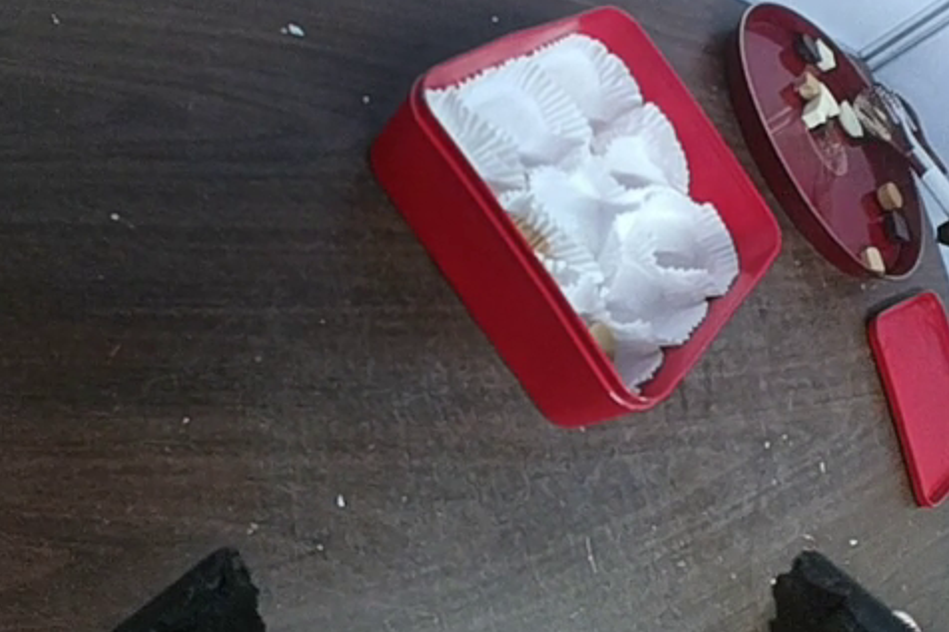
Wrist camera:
1. Would you say the red box at (555, 329) is less than 15 centimetres from the gripper's fingertips? (yes/no)
No
